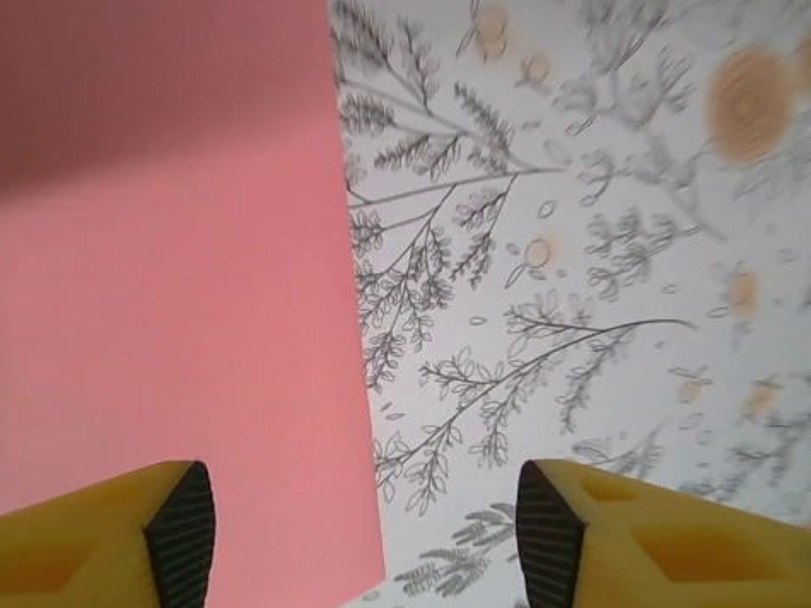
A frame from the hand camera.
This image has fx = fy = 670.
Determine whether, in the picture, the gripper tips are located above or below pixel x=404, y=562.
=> above
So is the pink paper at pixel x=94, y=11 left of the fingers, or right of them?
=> left
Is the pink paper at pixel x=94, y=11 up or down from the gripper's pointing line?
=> up
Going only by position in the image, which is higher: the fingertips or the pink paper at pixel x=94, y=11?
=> the pink paper at pixel x=94, y=11
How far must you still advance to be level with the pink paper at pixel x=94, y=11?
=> approx. 3.4 inches
